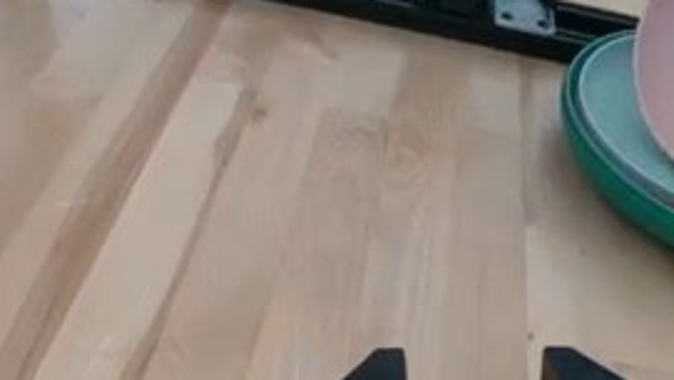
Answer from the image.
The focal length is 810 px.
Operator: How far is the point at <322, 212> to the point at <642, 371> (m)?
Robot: 0.203 m
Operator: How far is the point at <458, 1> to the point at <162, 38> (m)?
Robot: 0.234 m
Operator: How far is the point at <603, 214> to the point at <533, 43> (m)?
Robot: 0.194 m
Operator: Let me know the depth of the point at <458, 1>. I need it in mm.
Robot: 653 mm
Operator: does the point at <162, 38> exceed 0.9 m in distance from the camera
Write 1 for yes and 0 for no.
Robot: 0
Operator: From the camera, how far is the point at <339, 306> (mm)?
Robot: 428 mm
